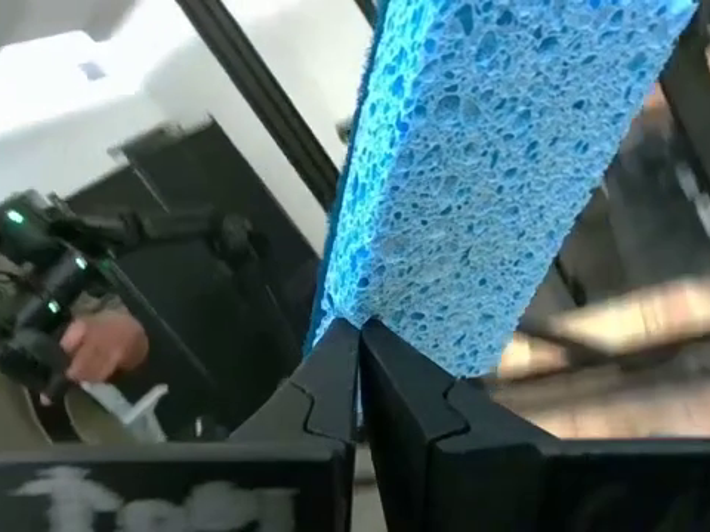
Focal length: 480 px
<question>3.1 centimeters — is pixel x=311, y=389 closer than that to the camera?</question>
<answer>No</answer>
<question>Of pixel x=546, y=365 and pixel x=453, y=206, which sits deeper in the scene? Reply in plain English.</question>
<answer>Pixel x=546, y=365 is deeper.</answer>
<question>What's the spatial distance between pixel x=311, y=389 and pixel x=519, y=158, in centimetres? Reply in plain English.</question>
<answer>6.1 centimeters</answer>
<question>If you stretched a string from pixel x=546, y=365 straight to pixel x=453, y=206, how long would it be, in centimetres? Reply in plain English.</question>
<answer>68.0 centimeters</answer>
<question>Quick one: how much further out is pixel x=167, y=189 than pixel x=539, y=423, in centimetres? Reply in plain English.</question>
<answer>by 242.8 centimeters</answer>
